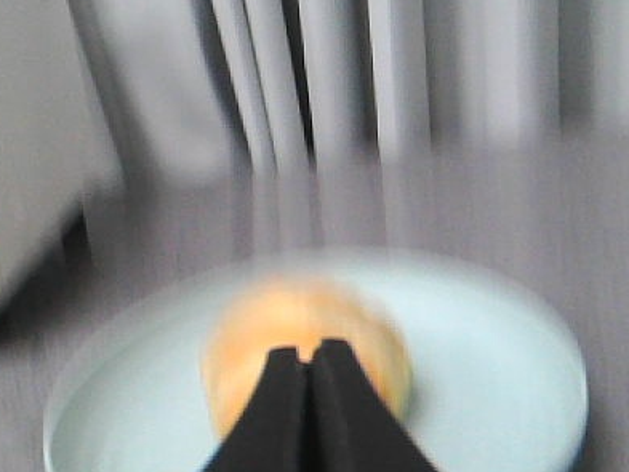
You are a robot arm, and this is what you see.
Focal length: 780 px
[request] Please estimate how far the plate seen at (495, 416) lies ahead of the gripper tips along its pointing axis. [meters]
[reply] Around 0.150 meters forward.
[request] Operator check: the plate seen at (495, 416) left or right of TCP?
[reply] Right.
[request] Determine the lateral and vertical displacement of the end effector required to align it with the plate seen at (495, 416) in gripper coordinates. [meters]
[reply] You'd move 0.070 meters right and 0.116 meters down.
